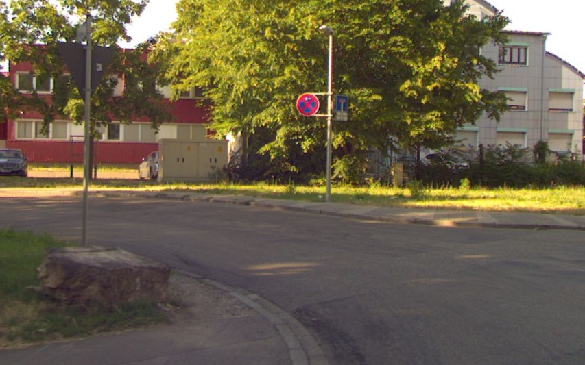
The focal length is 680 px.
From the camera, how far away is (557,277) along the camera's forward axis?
29.6ft

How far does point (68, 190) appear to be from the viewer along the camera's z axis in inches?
848

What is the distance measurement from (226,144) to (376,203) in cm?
1308

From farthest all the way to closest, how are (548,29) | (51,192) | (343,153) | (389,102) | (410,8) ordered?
(548,29) > (343,153) > (389,102) > (410,8) > (51,192)

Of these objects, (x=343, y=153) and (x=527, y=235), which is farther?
(x=343, y=153)

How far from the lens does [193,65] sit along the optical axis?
3749 cm

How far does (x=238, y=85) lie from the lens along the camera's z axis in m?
25.5

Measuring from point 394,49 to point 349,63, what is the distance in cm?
208

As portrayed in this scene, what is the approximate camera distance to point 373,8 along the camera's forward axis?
25.6 metres

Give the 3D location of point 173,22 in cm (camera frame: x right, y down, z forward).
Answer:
(-699, -903, 3914)

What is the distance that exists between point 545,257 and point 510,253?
580 mm

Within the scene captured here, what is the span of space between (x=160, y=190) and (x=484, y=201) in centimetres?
947

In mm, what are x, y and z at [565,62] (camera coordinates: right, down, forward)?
(20959, -9145, 57335)

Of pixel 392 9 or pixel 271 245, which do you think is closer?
pixel 271 245

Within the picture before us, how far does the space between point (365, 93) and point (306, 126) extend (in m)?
3.81

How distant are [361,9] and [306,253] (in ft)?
51.3

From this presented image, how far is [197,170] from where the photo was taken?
2947 centimetres

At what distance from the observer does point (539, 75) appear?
56434 millimetres

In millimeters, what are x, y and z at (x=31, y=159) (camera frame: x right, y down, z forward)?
(-16985, -1356, 42422)

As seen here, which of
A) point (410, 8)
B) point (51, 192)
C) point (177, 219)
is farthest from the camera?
point (410, 8)

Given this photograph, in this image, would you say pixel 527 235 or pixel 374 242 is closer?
pixel 374 242

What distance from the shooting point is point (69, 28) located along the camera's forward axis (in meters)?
25.8

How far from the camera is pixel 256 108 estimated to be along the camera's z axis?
27650 mm
